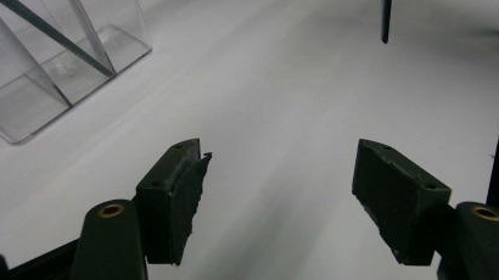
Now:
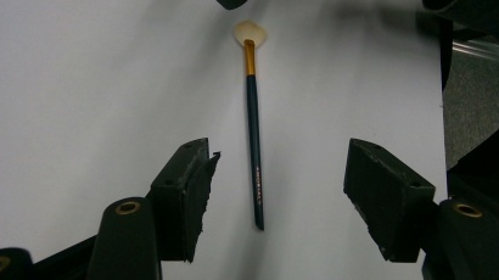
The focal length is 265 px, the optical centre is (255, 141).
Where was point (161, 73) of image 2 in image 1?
out of view
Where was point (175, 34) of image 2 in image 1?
out of view
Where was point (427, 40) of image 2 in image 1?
out of view
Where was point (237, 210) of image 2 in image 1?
[374, 33]
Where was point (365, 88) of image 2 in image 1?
[466, 10]
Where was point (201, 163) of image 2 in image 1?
on the gripper
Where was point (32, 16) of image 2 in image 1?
out of view
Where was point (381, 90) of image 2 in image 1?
[478, 14]
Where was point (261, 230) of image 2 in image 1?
[387, 44]
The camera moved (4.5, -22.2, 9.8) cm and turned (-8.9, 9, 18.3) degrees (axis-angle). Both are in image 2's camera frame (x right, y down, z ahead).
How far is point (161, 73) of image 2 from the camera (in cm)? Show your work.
In image 1: out of view, so can't triangulate
Depth ≈ 20.1 cm
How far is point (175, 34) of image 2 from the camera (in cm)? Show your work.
In image 1: out of view, so can't triangulate
Depth ≈ 21.8 cm
